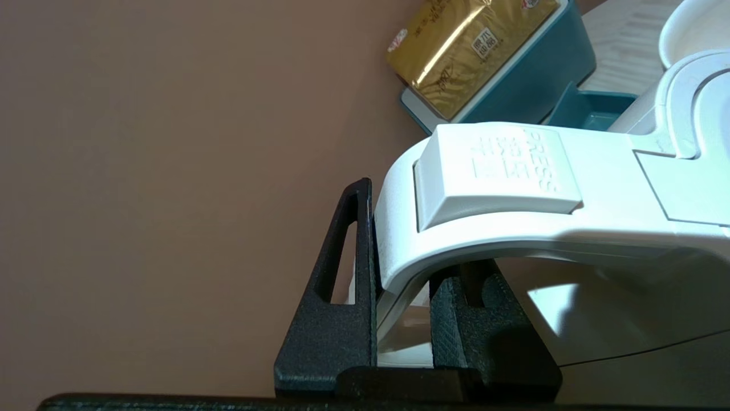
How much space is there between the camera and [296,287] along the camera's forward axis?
0.459m

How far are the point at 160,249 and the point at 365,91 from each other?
269 mm

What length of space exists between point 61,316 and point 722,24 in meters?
0.578

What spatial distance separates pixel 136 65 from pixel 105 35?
27 millimetres

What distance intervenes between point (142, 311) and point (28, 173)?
0.530 ft

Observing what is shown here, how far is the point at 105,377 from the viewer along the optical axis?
14.66 inches

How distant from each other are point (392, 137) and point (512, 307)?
0.380 meters

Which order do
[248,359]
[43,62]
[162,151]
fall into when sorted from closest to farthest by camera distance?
[43,62]
[162,151]
[248,359]

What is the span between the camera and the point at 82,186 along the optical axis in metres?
0.304

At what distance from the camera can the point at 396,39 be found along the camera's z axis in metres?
0.374

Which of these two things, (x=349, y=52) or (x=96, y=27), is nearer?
(x=96, y=27)

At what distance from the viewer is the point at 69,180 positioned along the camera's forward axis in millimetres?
297

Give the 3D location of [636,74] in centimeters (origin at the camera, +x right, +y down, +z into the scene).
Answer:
(25.8, -12.4, 34.7)

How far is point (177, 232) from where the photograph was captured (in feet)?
1.174

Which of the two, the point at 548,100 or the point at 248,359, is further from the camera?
the point at 248,359

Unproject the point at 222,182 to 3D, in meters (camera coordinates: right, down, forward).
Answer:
(-0.143, -0.023, 0.364)

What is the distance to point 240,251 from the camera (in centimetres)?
40.0

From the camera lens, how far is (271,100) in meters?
0.360

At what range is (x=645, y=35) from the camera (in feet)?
1.161

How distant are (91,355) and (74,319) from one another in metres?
0.047

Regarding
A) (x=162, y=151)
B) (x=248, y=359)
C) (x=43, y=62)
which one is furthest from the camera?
(x=248, y=359)

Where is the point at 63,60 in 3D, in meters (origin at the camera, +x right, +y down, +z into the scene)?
(-0.226, -0.107, 0.269)
